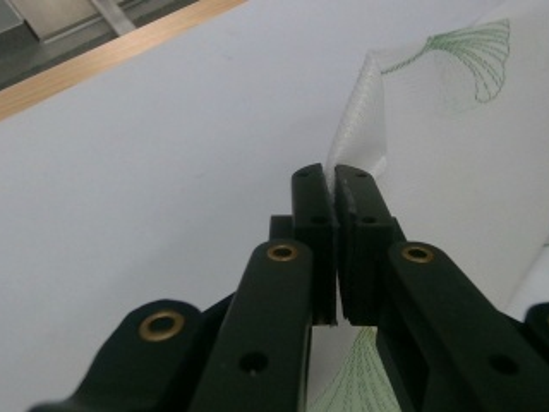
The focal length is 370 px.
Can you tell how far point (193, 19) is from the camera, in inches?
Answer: roughly 12.9 in
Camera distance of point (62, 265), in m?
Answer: roughly 0.210 m
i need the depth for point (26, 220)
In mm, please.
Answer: roughly 226 mm
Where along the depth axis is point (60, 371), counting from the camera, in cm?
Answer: roughly 18.3 cm
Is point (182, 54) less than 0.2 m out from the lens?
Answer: no
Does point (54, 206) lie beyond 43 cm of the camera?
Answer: no
